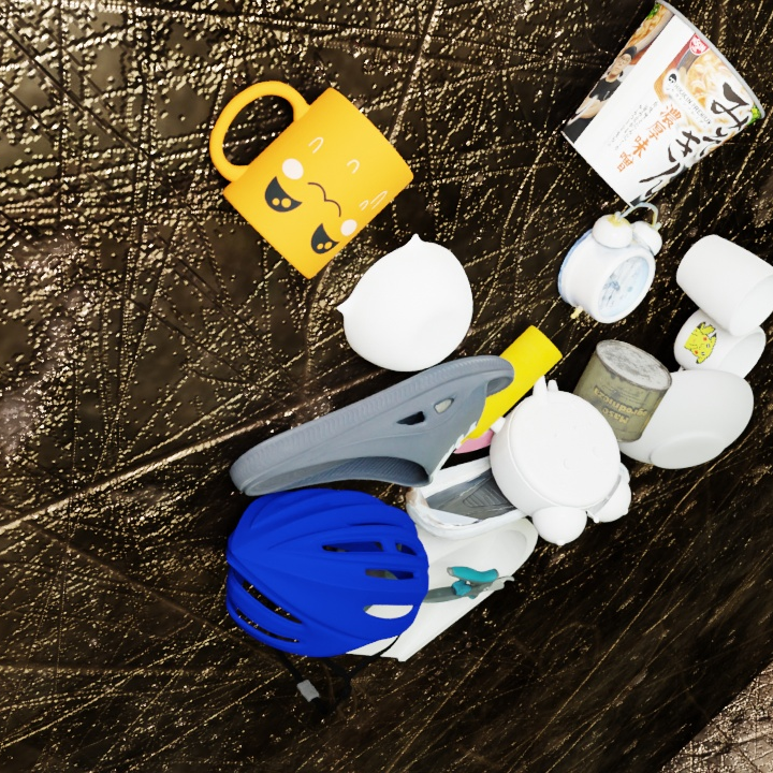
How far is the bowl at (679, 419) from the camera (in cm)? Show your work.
Opposite edges: (729, 373), (659, 467)
True span across the line of sight: about 13.7 cm
Span in the image = sqrt((729 - 659)^2 + (467 - 373)^2) = 117 px
Focal length: about 990 px
Distance = focal length * true span / span in the image = 990 * 13.7 / 117 = 115.9 cm
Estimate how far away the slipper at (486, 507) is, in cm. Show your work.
Opposite edges: (405, 506), (628, 479)
True span across the line of sight: about 23.9 cm
Span in the image = sqrt((628 - 405)^2 + (506 - 479)^2) = 225 px
Distance = focal length * true span / span in the image = 990 * 23.9 / 225 = 105.2 cm
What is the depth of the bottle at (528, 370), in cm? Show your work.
Opposite edges: (550, 339), (455, 451)
True span across the line of sight: about 14.2 cm
Span in the image = sqrt((550 - 455)^2 + (451 - 339)^2) = 147 px
Distance = focal length * true span / span in the image = 990 * 14.2 / 147 = 95.6 cm
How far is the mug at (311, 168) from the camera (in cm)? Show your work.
Opposite edges: (233, 96), (363, 228)
True span across the line of sight: about 11.8 cm
Span in the image = sqrt((363 - 233)^2 + (228 - 96)^2) = 185 px
Distance = focal length * true span / span in the image = 990 * 11.8 / 185 = 63.1 cm
